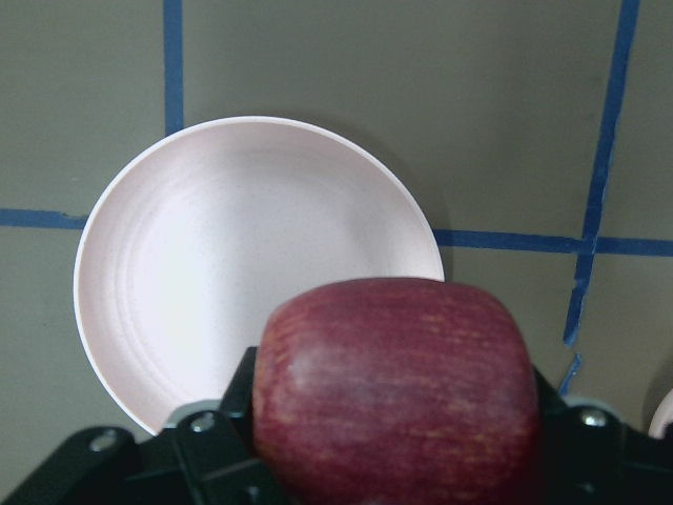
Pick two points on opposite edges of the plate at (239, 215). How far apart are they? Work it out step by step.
Actual span ~ 18.4 cm
Edge pixels: (78, 329), (383, 165)
Span in the image = sqrt((383 - 78)**2 + (329 - 165)**2) = 346 px
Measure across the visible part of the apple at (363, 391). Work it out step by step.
Actual span ~ 6.7 cm
Edge pixels: (253, 391), (535, 391)
Span in the image = 535 - 253 = 282 px
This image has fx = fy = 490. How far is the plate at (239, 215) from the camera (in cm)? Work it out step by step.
Distance from the camera = focal length * actual span / span in the image = 490 * 18.4 / 346 = 26.1 cm
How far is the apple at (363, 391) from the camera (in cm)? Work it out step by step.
Distance from the camera = focal length * actual span / span in the image = 490 * 6.7 / 282 = 11.6 cm
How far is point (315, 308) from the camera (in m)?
0.12
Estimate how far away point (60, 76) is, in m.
0.26
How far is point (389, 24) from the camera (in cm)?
26.0
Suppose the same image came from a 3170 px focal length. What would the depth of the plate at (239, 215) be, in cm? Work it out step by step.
Distance from the camera = focal length * actual span / span in the image = 3170 * 18.4 / 346 = 168.6 cm
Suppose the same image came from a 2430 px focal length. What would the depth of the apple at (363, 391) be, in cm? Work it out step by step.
Distance from the camera = focal length * actual span / span in the image = 2430 * 6.7 / 282 = 57.7 cm
